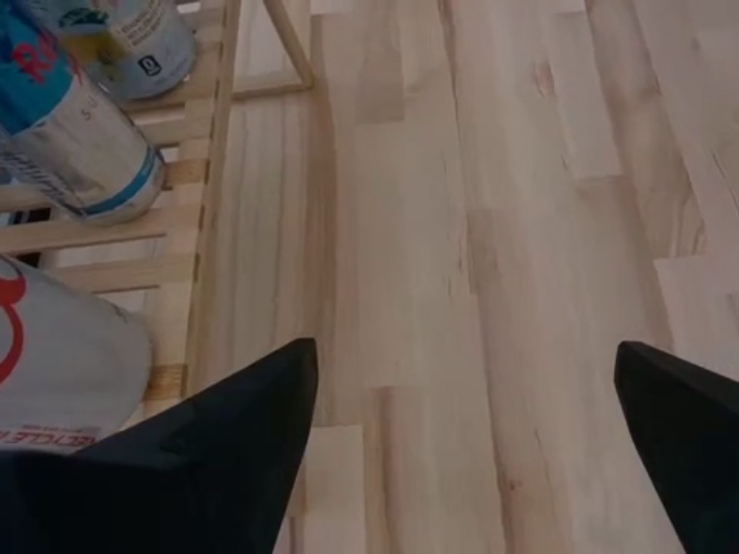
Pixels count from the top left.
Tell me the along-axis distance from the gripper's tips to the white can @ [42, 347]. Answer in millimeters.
Looks like 40 millimeters.
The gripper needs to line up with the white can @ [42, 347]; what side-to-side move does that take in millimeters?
Probably 132 millimeters to the left.
